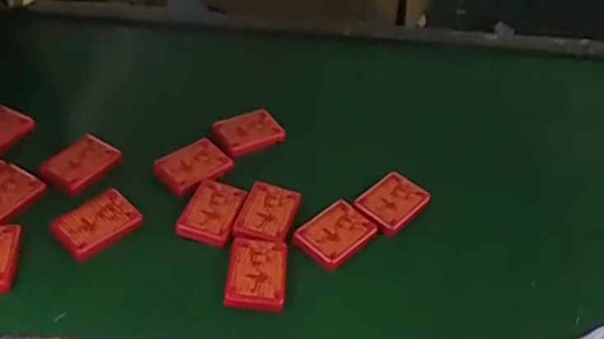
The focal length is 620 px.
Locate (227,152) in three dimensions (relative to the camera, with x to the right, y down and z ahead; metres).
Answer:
(-0.091, -0.021, 0.763)

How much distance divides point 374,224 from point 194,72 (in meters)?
0.322

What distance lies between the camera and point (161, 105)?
93.5 centimetres

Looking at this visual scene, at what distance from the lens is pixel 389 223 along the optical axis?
0.677 metres

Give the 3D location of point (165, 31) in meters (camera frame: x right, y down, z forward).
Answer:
(-0.188, -0.190, 0.857)

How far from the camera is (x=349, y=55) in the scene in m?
0.729

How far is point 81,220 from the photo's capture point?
64.1cm

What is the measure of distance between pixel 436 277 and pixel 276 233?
0.228 m

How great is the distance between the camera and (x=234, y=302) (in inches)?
23.22

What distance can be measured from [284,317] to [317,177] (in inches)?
7.59

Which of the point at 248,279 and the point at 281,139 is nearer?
the point at 248,279

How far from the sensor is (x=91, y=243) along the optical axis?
2.038ft

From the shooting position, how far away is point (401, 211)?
686 mm

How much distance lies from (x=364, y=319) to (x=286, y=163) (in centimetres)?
22.9

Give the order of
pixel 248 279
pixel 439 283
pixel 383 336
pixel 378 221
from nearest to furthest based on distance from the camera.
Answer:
pixel 248 279 → pixel 378 221 → pixel 439 283 → pixel 383 336

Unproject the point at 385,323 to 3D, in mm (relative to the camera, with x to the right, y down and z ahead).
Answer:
(111, 204, 823)

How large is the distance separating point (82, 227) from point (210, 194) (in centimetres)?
13.5

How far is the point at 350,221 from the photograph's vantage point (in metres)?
0.667

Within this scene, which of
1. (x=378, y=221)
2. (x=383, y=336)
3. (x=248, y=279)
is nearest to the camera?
(x=248, y=279)

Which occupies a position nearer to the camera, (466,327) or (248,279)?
(248,279)

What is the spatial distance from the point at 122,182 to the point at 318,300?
0.989 feet

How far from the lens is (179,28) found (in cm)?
81.0
